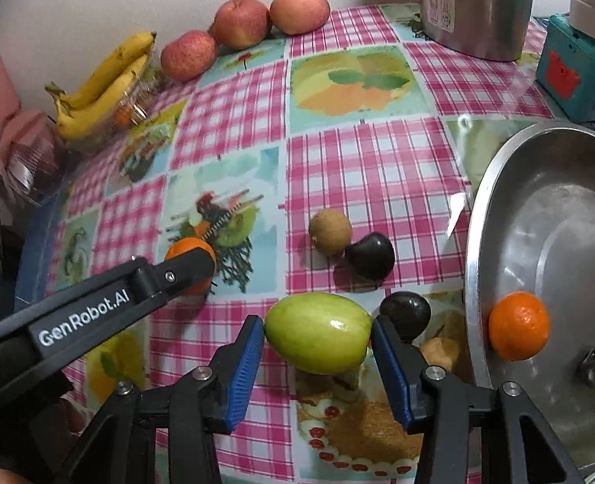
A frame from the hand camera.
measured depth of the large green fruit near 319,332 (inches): 4.3
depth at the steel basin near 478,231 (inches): 4.4
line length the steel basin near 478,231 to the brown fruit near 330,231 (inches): 3.1
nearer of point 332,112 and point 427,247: point 427,247
